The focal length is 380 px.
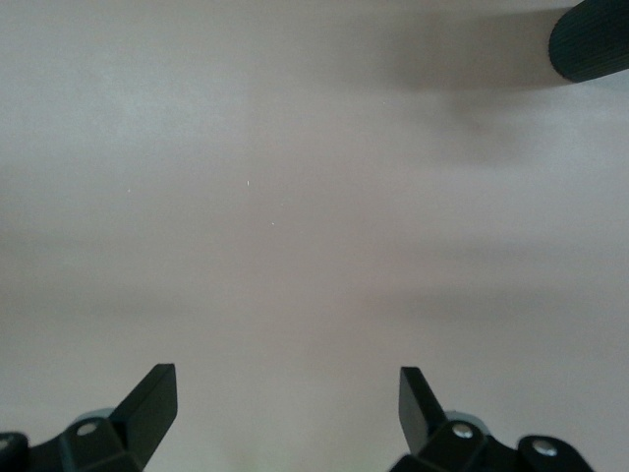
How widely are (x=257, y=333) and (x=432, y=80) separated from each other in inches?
17.43

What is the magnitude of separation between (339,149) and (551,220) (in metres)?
0.32

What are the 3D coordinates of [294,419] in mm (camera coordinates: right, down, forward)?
(-37, 295, 614)

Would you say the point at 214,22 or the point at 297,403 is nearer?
the point at 214,22

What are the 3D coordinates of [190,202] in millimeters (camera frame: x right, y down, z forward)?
(-182, -51, 544)

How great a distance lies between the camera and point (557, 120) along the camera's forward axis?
0.52 meters

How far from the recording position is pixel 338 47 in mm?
502

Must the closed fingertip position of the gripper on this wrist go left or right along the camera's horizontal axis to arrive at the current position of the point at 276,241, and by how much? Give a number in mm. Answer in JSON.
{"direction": "left", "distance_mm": 48}

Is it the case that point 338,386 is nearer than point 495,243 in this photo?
No

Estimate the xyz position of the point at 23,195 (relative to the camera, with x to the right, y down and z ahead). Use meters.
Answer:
(-0.425, -0.061, 0.545)

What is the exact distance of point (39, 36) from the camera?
502mm

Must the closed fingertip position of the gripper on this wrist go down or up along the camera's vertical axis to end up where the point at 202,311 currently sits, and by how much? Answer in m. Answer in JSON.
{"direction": "down", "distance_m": 0.052}

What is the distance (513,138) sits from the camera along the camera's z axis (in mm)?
523

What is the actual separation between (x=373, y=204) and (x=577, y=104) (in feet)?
1.00

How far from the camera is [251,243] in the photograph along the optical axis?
0.56 meters

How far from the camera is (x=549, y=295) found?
1.864ft

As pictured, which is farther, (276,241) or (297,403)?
(297,403)

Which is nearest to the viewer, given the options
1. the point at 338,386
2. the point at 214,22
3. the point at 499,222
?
the point at 214,22

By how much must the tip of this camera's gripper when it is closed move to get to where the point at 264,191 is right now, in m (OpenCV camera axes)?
(-0.063, -0.125, 0.377)

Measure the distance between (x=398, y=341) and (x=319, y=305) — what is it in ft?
0.44

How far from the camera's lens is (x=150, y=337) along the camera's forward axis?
1.927ft

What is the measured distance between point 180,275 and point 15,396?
0.35m

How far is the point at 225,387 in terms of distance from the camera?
604mm

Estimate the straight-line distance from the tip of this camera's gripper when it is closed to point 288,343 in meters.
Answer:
0.44

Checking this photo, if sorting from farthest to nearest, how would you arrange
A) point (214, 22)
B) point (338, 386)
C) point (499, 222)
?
point (338, 386)
point (499, 222)
point (214, 22)

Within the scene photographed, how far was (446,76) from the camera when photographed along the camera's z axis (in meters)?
0.51

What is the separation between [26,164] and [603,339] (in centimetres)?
89.7
